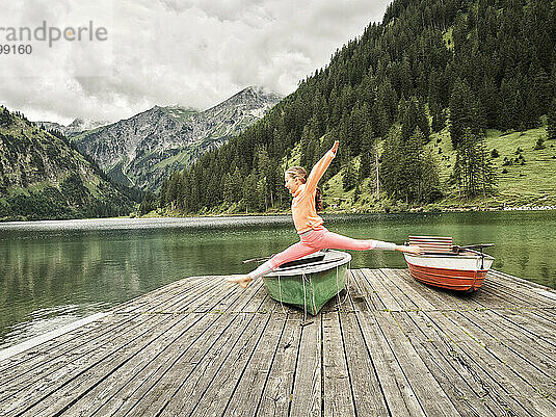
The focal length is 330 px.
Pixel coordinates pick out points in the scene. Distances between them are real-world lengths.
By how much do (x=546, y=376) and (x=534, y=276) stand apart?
48.4 ft

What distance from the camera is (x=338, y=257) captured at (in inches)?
349

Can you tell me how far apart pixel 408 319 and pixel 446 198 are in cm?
8307

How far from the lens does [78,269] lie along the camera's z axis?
83.6 ft

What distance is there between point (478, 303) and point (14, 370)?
962 centimetres

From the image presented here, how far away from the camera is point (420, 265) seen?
1009 cm

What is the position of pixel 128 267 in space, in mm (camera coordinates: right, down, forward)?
(-12008, 4764, 25759)

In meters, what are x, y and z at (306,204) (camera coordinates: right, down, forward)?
(0.55, -0.08, 6.48)

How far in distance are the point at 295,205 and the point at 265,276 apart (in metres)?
2.20

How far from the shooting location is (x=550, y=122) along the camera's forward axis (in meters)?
78.9

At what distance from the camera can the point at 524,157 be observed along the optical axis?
247ft

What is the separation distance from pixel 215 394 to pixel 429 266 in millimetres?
7519

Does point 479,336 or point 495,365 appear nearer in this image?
point 495,365

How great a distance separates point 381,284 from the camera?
421 inches

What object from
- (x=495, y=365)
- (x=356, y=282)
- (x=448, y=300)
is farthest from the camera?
(x=356, y=282)

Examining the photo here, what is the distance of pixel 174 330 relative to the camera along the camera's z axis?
6.73m

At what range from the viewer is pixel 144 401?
388 cm

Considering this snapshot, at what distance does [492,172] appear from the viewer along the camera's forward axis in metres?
73.7

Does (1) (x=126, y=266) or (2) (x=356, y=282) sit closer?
(2) (x=356, y=282)

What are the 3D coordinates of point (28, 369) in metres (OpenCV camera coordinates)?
(-3.82, 2.47, 4.87)

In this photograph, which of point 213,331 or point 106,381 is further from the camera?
point 213,331

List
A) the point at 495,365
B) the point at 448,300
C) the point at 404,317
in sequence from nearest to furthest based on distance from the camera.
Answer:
1. the point at 495,365
2. the point at 404,317
3. the point at 448,300

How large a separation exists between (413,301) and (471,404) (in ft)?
16.1
